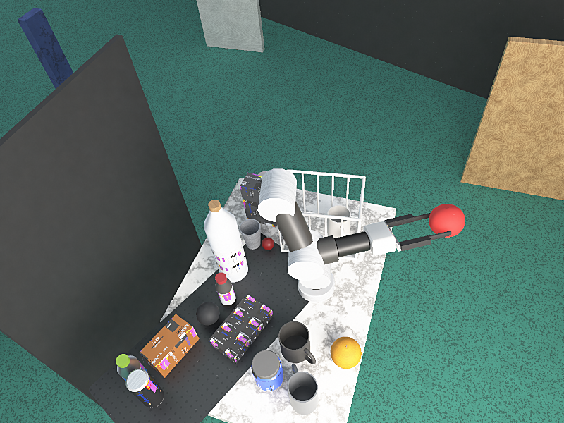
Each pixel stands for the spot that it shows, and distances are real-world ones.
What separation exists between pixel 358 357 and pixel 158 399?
507 mm

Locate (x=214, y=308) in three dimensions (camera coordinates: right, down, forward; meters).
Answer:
(-0.186, 0.268, 1.194)

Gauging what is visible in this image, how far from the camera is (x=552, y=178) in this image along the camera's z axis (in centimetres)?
213.2

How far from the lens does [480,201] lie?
224.8 cm

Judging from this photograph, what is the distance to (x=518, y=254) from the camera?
2.024 metres

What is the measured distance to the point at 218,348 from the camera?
115.3 centimetres

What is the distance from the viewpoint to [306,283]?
1.180 metres

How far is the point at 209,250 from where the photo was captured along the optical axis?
1392 mm

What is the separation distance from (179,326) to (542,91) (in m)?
1.735

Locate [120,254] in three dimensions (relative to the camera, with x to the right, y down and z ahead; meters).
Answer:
(-0.563, 0.151, 1.505)

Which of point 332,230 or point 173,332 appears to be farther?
point 332,230

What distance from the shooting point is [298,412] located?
1.049 metres

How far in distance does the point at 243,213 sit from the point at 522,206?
153.6 centimetres

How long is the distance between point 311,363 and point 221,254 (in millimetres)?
373

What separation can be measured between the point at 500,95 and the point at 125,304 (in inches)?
70.40

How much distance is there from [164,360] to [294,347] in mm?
337

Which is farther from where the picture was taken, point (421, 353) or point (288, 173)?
point (421, 353)

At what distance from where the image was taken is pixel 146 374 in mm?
1011

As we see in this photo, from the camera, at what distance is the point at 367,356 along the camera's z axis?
1.772 meters

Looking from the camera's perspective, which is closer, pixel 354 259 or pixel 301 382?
pixel 301 382

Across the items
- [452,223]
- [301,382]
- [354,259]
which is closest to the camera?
[452,223]

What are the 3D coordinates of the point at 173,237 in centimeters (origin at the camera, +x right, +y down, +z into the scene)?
(-46.0, 10.9, 183.7)

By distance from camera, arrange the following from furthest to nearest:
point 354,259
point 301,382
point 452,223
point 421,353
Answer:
point 421,353 > point 354,259 > point 301,382 > point 452,223
